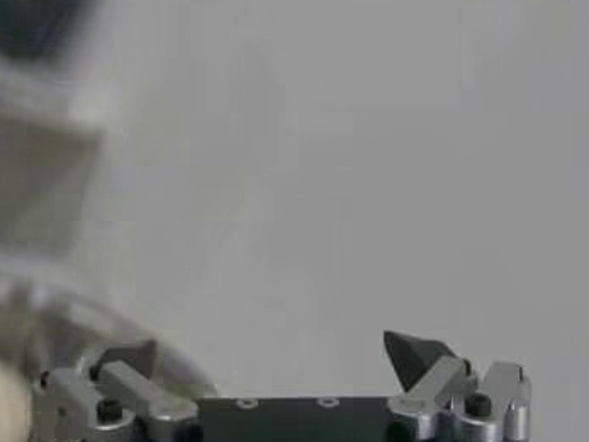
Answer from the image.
Measured from the camera, the spot at pixel (x=9, y=55) is 1.008m away.
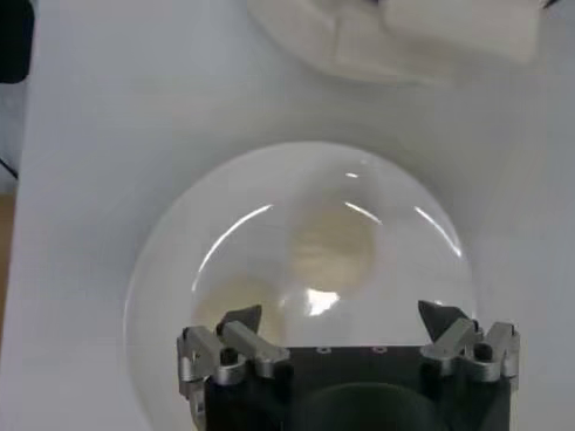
Measured from the camera, the spot at pixel (x=178, y=149) is 0.344m away.
